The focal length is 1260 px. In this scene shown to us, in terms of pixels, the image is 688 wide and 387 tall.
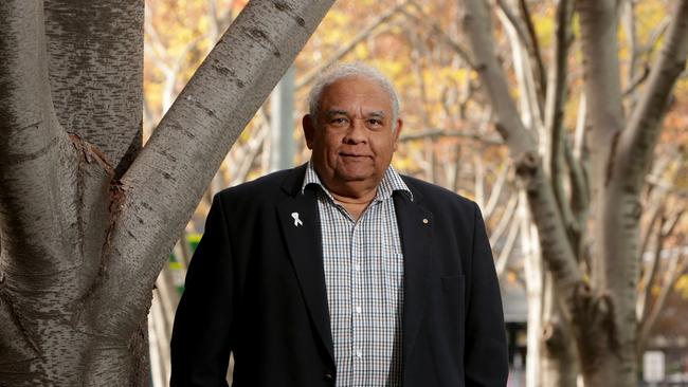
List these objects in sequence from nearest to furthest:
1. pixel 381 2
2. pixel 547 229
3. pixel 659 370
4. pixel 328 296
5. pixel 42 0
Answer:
pixel 42 0 < pixel 328 296 < pixel 547 229 < pixel 381 2 < pixel 659 370

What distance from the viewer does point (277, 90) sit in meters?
10.9

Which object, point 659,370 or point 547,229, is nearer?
point 547,229

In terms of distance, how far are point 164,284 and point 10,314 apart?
24.5ft

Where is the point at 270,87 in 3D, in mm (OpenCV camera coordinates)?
(-183, -264, 3141)

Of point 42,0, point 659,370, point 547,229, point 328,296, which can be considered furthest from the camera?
point 659,370

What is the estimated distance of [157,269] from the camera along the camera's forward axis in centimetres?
304

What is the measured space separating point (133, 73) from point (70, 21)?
8.4 inches

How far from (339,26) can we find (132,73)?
13.3 meters

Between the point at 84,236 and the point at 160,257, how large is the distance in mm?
214

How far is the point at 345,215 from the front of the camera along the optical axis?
11.0 feet

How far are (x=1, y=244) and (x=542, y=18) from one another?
44.7ft

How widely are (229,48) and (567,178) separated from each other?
19.7ft

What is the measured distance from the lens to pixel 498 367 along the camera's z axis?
11.1 ft

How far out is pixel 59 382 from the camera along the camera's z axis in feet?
9.74

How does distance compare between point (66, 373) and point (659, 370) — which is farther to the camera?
point (659, 370)

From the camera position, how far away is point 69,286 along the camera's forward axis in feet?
9.48

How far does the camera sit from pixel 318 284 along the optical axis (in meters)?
3.22

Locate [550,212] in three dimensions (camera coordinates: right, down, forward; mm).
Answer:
(1189, 106, 7258)

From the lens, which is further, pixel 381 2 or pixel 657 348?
pixel 657 348

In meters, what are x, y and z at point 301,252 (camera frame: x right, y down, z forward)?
(-0.11, 0.15, 3.28)

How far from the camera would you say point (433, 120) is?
17469mm

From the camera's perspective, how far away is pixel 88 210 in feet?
9.57
